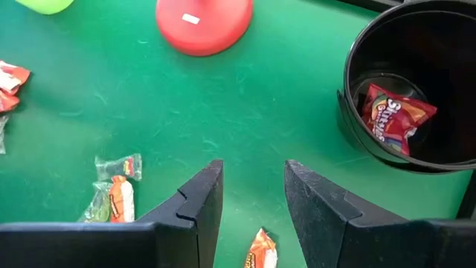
teleop check: sideways distance from claw to the red candy packet @ (x=396, y=114) (inches)? Round it.
right: 7

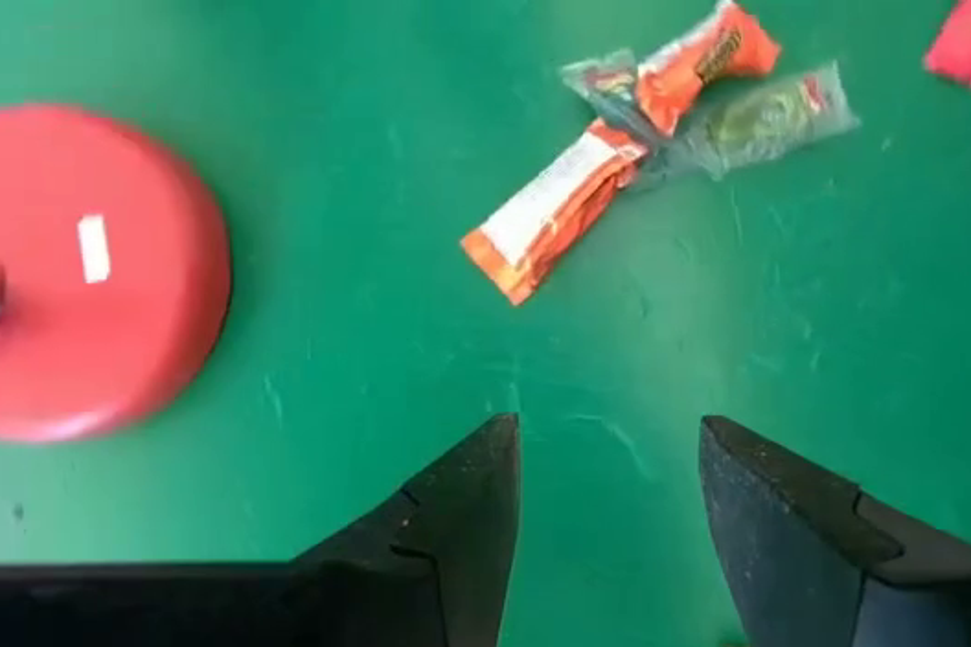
teleop check: sideways distance from claw to the orange candy wrapper @ (x=526, y=236) (inches)? Round it.
left: 1

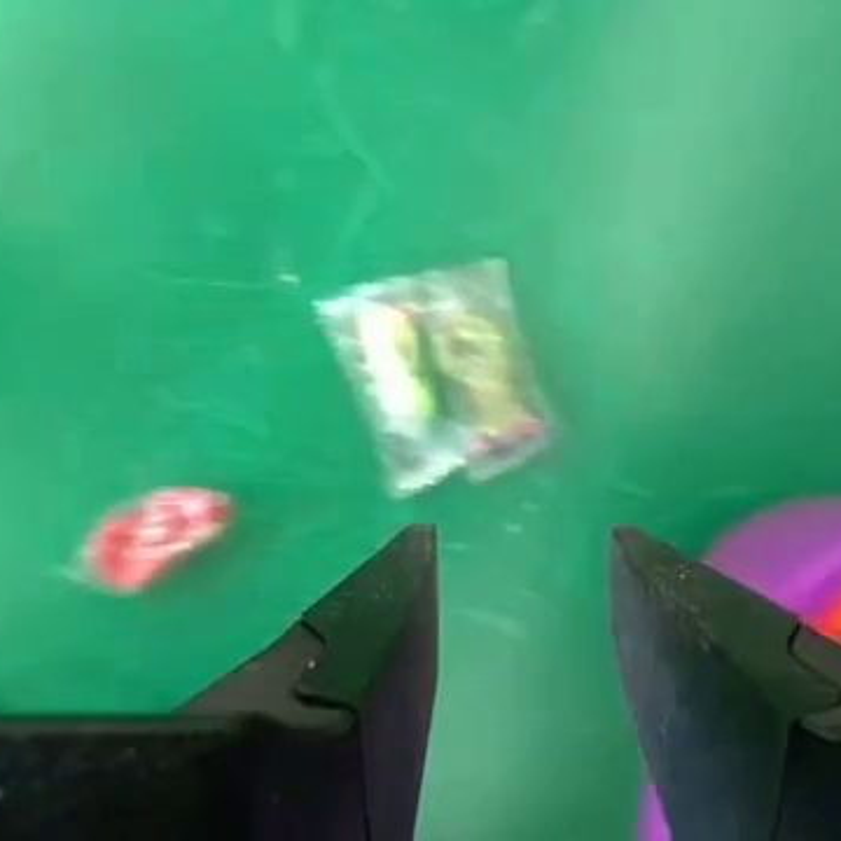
teleop check: sideways distance from claw to the small candy @ (x=148, y=536) (inches)? Round it.
left: 5

